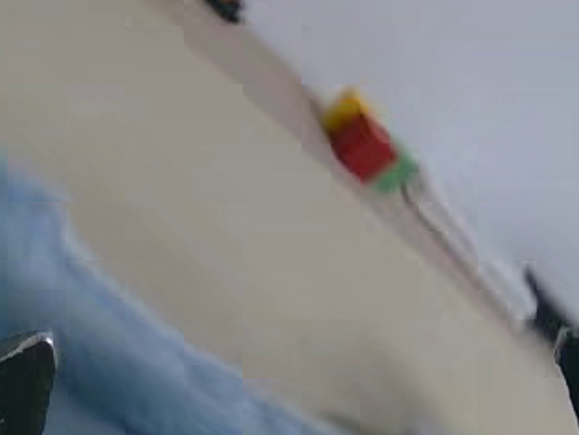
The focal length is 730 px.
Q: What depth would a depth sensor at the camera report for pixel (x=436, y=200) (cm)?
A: Approx. 76.3 cm
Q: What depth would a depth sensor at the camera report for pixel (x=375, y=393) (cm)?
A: Approx. 34.4 cm
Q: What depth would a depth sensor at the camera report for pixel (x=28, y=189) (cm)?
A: Approx. 18.0 cm
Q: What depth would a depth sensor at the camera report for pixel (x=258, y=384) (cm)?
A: Approx. 25.2 cm
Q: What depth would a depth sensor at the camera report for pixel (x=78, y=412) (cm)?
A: Approx. 16.0 cm
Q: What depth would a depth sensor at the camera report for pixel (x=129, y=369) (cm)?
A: Approx. 17.2 cm
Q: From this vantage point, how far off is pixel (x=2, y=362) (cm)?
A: Approx. 8.2 cm
